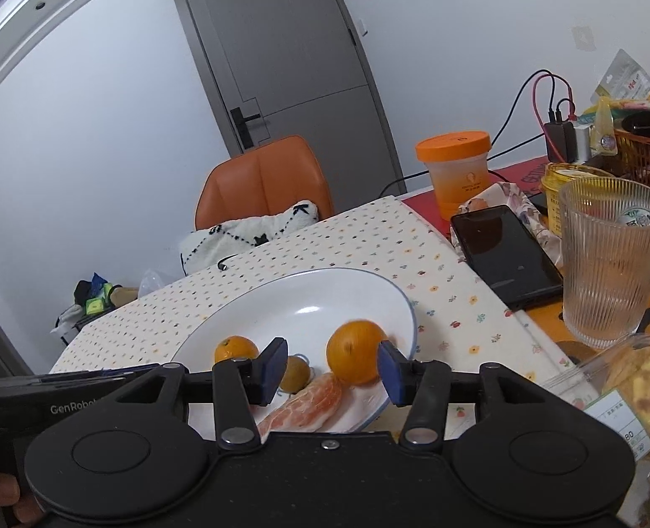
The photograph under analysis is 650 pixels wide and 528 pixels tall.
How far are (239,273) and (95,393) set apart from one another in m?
0.364

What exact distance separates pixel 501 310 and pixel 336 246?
0.268 meters

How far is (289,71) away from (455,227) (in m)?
1.540

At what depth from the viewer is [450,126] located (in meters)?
1.059

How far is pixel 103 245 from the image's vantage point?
1.624 meters

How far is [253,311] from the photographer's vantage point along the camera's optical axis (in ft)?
0.984

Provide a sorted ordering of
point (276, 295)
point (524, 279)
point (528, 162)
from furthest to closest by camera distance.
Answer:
point (528, 162) → point (276, 295) → point (524, 279)

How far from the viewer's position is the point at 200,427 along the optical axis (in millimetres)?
198

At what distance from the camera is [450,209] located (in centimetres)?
38.3

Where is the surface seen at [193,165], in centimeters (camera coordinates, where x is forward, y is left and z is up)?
(157.4, 73.1, 55.1)

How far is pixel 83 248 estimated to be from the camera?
1.601m

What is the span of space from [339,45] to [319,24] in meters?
0.170

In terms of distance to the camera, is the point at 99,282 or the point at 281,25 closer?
the point at 281,25

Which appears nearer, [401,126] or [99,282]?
[401,126]

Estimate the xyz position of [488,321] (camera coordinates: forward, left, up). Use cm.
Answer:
(20.5, -12.0, -4.2)

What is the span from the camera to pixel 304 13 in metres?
1.322

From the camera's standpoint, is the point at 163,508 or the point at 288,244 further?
the point at 288,244

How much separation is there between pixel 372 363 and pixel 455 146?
0.275m

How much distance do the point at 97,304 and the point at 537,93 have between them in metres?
2.263

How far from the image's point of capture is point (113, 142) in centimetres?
141.7

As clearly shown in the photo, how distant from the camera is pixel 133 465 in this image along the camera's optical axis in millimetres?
40

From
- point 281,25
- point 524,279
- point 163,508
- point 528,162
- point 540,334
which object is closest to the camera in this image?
point 163,508

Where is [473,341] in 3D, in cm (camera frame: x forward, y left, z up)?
(20.2, -10.7, -5.5)
